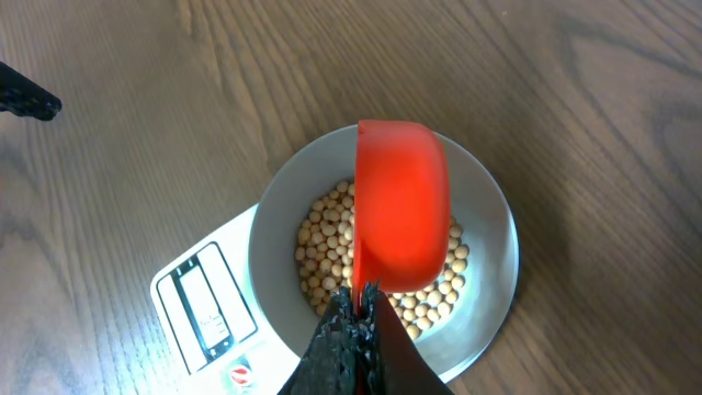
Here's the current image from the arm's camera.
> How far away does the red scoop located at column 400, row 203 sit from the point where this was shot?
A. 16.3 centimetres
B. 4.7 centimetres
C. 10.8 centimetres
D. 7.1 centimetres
C. 10.8 centimetres
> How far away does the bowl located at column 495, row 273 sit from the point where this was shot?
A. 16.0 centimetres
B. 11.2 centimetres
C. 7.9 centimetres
A. 16.0 centimetres
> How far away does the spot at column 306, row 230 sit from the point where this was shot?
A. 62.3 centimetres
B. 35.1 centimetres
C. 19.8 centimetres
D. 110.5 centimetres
C. 19.8 centimetres
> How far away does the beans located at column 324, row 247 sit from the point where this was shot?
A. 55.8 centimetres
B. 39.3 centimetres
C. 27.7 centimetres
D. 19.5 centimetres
D. 19.5 centimetres
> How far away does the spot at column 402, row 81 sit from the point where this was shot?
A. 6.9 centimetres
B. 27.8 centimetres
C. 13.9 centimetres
B. 27.8 centimetres
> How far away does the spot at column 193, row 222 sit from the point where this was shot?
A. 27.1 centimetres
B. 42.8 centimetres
A. 27.1 centimetres
